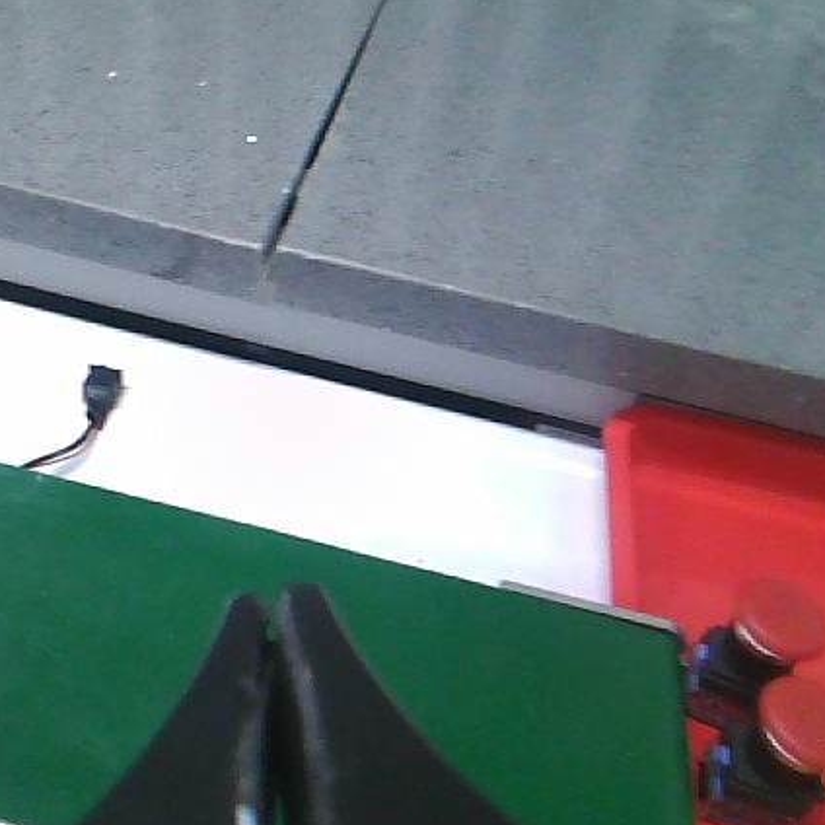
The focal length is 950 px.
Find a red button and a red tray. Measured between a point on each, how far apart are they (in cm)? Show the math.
Red button: pixel (810, 726), depth ≈ 35.8 cm
Red tray: pixel (720, 502), depth ≈ 53.1 cm
Gap across the image ≈ 8.1 cm
Depth gap = 53.1 − 35.8 = 17.3 cm
Total distance = √(gap across the image² + depth gap²) = √(8.1² + 17.3²) = 19.1 cm
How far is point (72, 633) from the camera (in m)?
0.370
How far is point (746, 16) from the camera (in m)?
0.776
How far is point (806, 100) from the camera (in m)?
0.682
